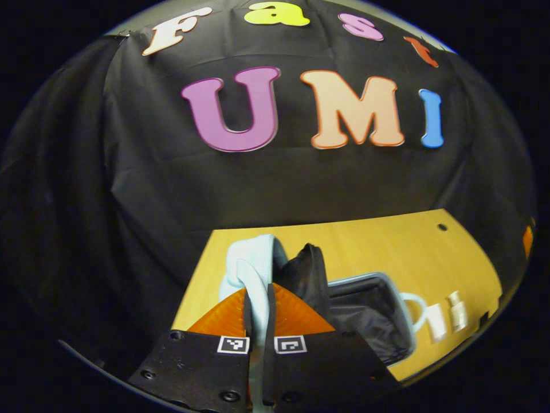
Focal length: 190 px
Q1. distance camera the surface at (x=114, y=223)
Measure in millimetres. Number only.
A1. 491

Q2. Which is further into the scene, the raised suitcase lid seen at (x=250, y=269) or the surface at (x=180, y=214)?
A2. surface at (x=180, y=214)

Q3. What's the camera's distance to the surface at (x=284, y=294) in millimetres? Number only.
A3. 116

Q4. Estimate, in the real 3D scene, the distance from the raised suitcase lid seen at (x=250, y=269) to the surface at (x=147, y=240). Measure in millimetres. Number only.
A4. 738

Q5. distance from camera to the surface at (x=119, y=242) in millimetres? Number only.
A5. 510

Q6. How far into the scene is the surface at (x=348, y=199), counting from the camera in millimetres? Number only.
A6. 664

